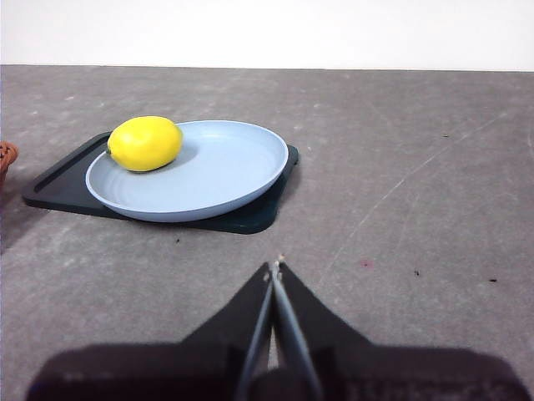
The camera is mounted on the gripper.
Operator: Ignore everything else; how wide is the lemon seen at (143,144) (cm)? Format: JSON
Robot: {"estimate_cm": 7.2}
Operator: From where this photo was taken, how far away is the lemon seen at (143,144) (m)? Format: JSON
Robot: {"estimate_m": 0.379}
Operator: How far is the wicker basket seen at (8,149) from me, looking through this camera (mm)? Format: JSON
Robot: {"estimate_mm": 351}
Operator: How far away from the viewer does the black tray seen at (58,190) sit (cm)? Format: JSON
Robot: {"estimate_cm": 39.6}
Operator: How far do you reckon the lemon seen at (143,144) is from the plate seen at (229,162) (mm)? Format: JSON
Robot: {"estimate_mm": 91}
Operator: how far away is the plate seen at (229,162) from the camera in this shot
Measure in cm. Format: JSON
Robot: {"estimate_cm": 41.9}
